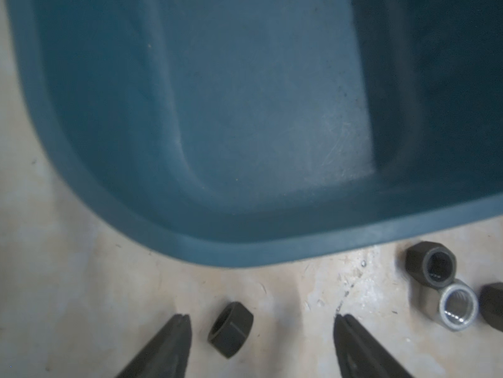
Robot self-check: advance 3.6 centimeters in gripper direction; still short of the silver nut at pixel (x=450, y=305)? Return a boolean.
=> false
Give the straight-line distance between the small black nut at pixel (x=429, y=259) and the tool tip.
=> roughly 10.0 centimeters
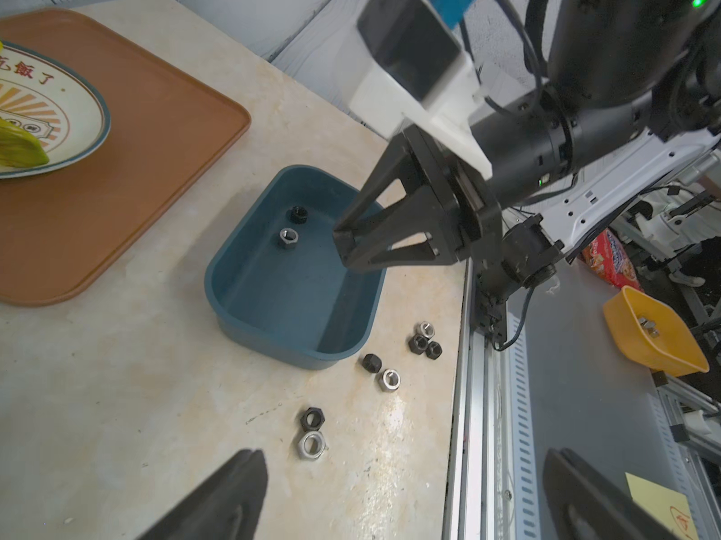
Robot self-check: advance 10 centimeters in gripper direction; still short of the small black nut at pixel (x=372, y=364)? Return a boolean.
=> true
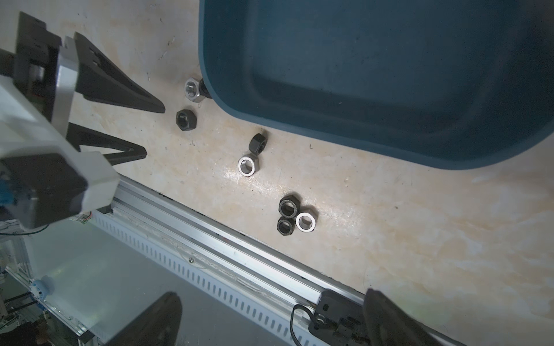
Robot self-check: advance 9 centimeters in gripper direction; still short of the black nut at pixel (x=185, y=119)? Return a boolean.
=> true
